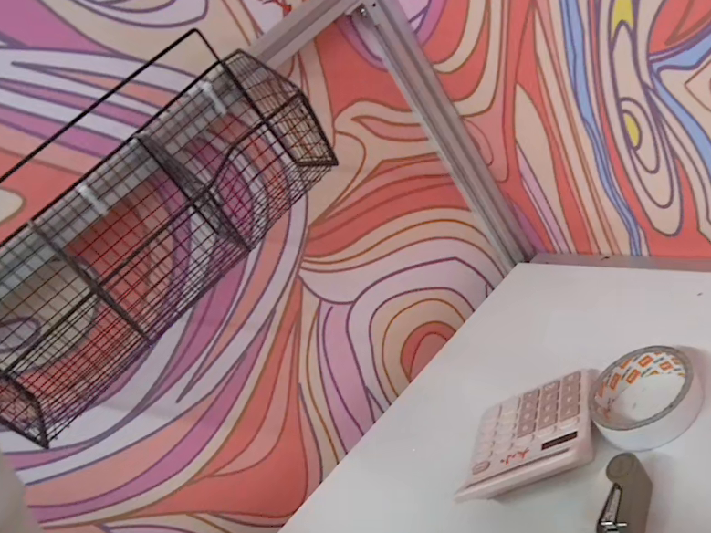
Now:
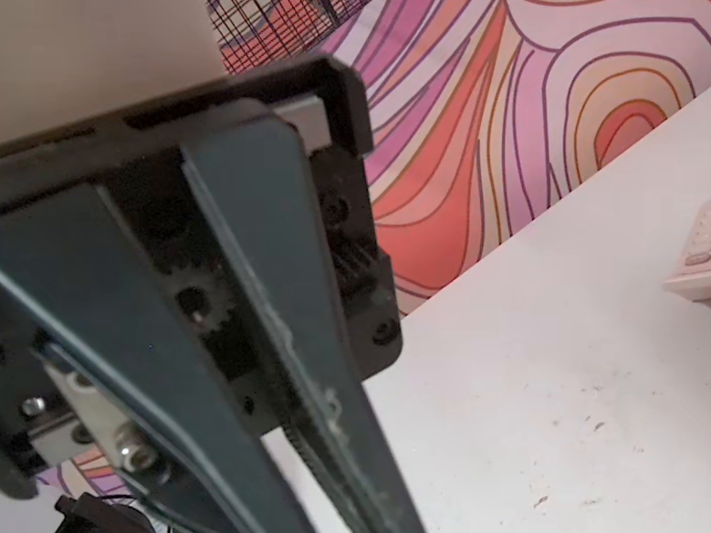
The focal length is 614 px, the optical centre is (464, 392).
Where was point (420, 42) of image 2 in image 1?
[232, 321]
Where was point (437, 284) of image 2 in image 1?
[286, 511]
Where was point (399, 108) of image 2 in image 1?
[223, 374]
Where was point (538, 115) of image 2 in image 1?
[347, 352]
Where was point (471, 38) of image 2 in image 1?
[276, 309]
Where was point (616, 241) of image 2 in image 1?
[426, 451]
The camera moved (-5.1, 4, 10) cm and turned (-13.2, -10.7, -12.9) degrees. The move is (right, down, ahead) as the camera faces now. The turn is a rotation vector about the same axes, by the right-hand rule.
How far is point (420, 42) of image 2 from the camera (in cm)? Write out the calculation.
Match in image 1: (232, 321)
Lens distortion: small, but non-square pixels can throw off triangulation
Depth ≈ 60.5 cm
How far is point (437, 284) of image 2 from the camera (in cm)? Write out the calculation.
Match in image 1: (286, 511)
Lens distortion: small, but non-square pixels can throw off triangulation
Depth ≈ 72.2 cm
